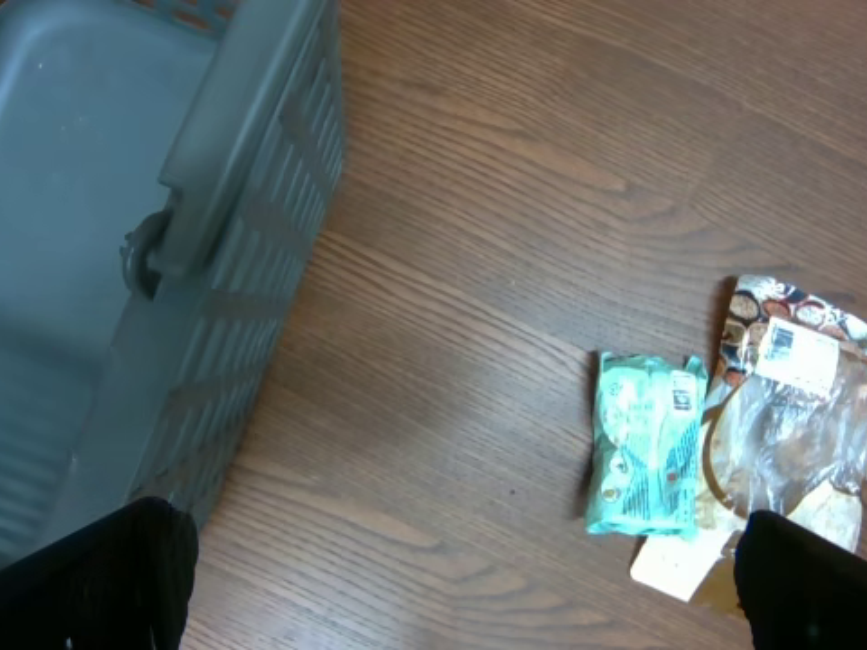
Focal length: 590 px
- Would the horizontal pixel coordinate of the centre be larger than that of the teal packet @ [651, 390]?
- No.
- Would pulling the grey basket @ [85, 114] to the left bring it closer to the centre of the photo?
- No.
